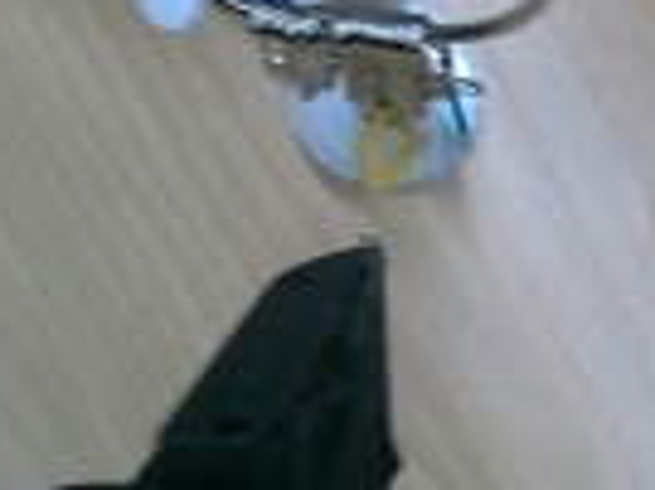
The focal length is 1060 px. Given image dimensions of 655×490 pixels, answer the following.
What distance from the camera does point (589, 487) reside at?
317 millimetres

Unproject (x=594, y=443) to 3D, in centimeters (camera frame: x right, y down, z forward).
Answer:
(8.3, 6.2, 31.9)

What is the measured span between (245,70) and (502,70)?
0.08m

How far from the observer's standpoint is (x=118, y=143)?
349mm

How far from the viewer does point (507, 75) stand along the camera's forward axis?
33.8 centimetres

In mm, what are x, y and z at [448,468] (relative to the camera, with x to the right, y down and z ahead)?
(38, 69, 323)

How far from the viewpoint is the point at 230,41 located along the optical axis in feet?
1.15

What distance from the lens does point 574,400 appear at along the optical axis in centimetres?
32.2

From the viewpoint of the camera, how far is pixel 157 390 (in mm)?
336

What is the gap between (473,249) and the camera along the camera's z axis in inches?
13.06

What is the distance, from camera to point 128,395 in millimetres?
337

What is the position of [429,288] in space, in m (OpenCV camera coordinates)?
(0.033, 0.014, 0.332)

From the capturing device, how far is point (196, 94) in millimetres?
349
